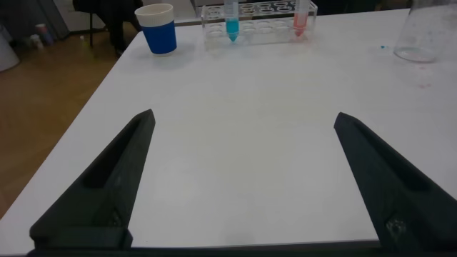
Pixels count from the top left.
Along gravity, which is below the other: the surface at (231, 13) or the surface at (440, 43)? surface at (440, 43)
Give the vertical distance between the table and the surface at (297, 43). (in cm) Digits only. 0
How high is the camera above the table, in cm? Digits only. 22
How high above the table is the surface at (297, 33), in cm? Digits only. 2
